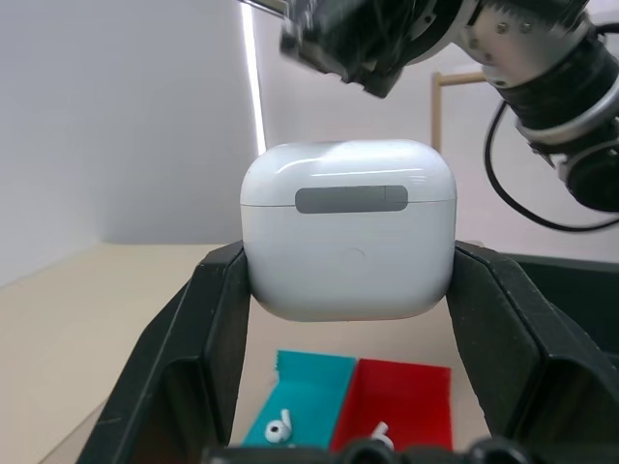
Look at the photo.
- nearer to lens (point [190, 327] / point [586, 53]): Point [190, 327].
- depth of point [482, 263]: 8.2 cm.
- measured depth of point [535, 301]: 6.7 cm.
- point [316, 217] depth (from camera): 8.5 cm.
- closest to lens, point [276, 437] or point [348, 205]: Point [348, 205].
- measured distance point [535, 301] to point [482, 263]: 1.6 cm.
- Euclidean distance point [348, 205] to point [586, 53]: 21.7 cm.
